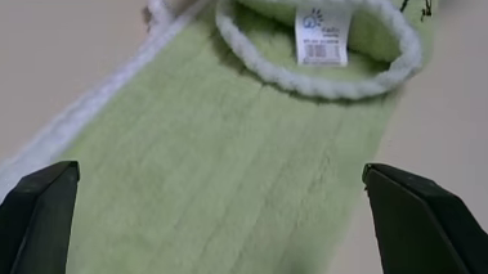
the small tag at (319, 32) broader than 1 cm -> yep
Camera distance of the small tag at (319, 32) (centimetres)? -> 24
